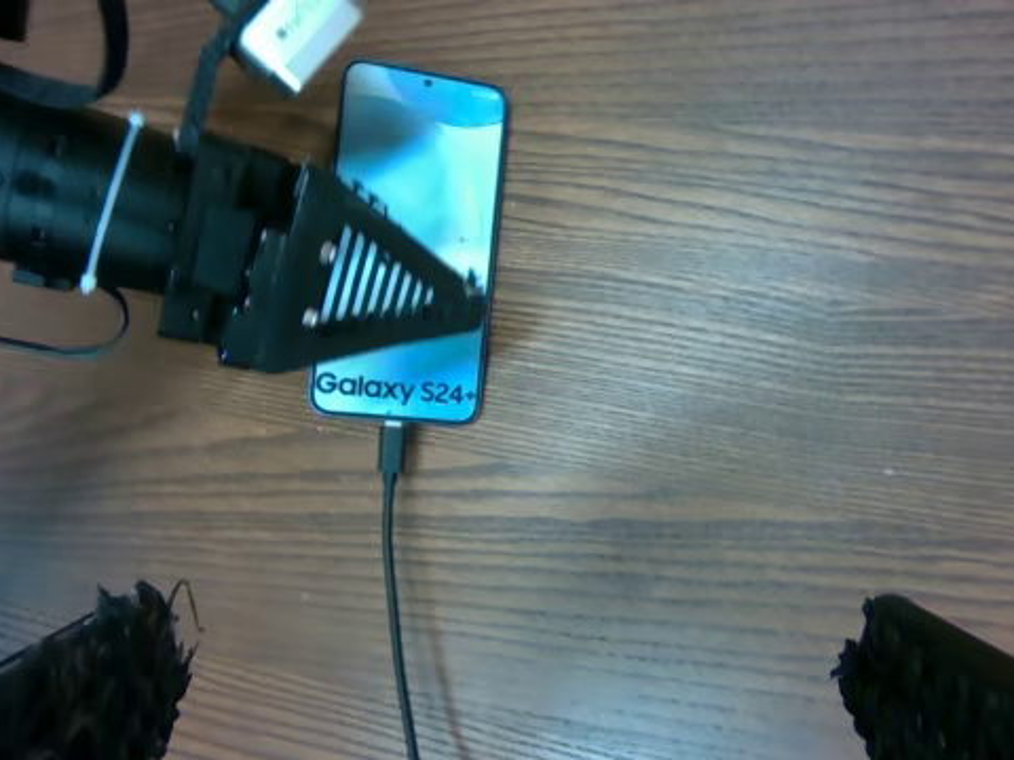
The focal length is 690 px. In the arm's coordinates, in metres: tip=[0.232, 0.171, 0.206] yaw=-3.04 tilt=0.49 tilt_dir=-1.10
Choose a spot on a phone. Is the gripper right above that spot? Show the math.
Phone: pixel (421, 148)
Where the gripper would land: (624, 469)
Offset right in the picture ≈ -0.094 m
Offset up in the picture ≈ 0.148 m
Picture right, in the arm's axes = (cos(yaw), sin(yaw)) = (cos(-3.04), sin(-3.04)) = (-0.995, -0.101)
Picture up, in the arm's axes = (-sin(yaw), cos(yaw)) = (0.101, -0.995)
Move = offset right × picture right + offset up × picture up = -0.094 × (-0.995, -0.101) + 0.148 × (0.101, -0.995) = (0.108, -0.138) m
New position = tip + move = (0.232, 0.171) + (0.108, -0.138) = (0.340, 0.033) m
Distance to move = √(0.108² + (-0.138)²) = 0.175 m
Lined up (within 0.02 m)? 0.175 ≥ 0.02, so no
